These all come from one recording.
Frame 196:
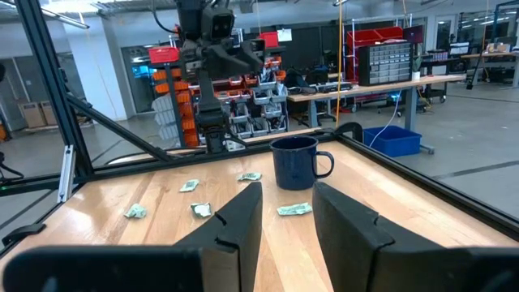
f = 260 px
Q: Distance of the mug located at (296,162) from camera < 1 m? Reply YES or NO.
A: YES
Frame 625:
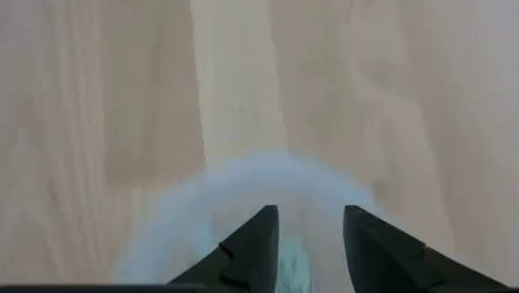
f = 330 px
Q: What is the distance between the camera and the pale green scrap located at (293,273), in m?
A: 0.17 m
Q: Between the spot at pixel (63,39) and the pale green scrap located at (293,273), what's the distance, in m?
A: 0.17 m
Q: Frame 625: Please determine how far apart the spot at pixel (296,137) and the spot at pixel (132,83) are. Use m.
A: 0.09 m
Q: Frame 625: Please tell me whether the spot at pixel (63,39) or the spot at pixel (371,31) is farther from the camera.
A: the spot at pixel (371,31)
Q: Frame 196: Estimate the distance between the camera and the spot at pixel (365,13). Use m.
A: 4.84 m
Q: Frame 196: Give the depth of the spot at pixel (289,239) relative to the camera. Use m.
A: 0.38 m
